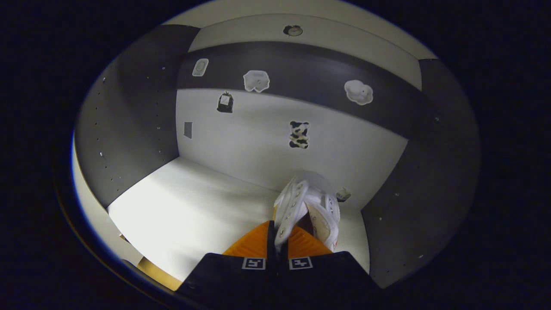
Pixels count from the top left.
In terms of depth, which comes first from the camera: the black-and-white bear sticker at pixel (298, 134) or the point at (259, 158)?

The black-and-white bear sticker at pixel (298, 134).

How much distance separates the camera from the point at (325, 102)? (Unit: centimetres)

18.1 cm.

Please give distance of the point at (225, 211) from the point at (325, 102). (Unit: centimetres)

25.8 cm.

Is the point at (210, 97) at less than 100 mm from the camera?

Nope.

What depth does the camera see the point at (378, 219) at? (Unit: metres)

0.179 m.

